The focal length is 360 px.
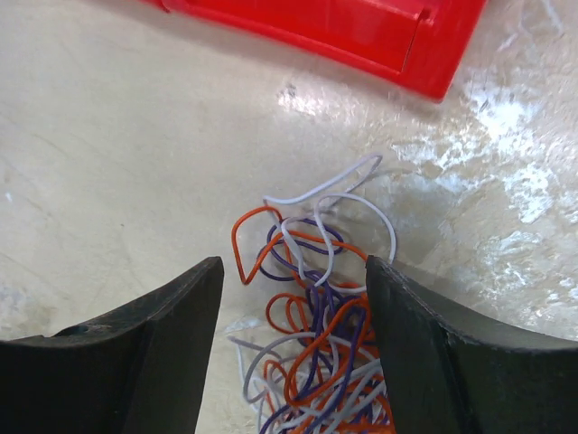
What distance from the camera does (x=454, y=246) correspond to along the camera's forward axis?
145mm

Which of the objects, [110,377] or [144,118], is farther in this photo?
[144,118]

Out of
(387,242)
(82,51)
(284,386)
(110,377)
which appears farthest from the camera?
(82,51)

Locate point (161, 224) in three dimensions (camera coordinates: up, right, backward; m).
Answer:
(-0.001, -0.075, -0.198)

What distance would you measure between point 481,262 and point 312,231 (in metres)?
0.07

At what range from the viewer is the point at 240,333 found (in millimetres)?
186

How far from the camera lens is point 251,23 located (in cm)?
16.6

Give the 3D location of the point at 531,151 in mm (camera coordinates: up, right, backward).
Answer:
(27, 88, -132)

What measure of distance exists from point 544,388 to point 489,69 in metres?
0.12

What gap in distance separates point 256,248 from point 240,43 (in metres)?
0.10

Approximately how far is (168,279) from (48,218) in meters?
0.10

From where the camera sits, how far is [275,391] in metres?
0.18

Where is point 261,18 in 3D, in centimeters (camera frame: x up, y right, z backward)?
(9.4, -1.6, -16.3)

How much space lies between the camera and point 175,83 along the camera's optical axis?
185mm

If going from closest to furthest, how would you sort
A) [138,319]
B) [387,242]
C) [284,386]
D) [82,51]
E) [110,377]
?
[110,377], [138,319], [387,242], [284,386], [82,51]

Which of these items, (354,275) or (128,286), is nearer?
(354,275)

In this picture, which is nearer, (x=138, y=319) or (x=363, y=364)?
(x=138, y=319)

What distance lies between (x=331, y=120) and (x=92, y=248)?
0.547 ft

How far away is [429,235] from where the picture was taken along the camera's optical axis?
0.486ft

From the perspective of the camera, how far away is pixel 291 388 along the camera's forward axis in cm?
17.2

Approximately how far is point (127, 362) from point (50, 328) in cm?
22.7

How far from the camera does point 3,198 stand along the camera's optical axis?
0.807 ft

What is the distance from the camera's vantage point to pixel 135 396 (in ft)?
0.23
